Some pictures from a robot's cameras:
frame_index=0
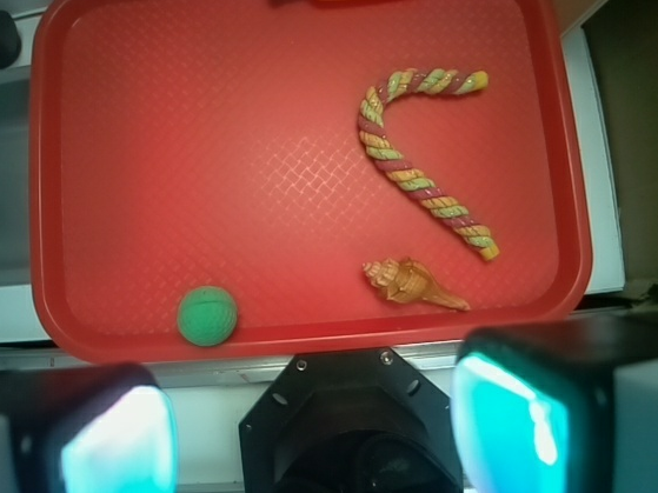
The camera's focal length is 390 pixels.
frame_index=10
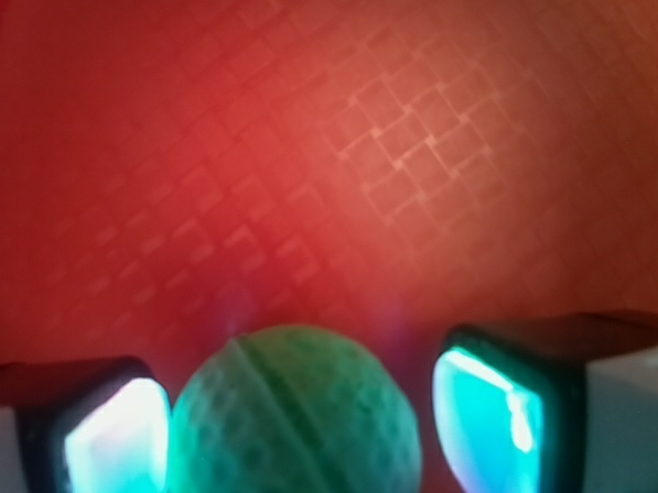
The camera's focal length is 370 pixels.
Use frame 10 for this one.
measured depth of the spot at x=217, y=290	7 cm
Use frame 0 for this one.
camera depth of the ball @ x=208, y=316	24 cm
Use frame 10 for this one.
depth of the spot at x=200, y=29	7 cm
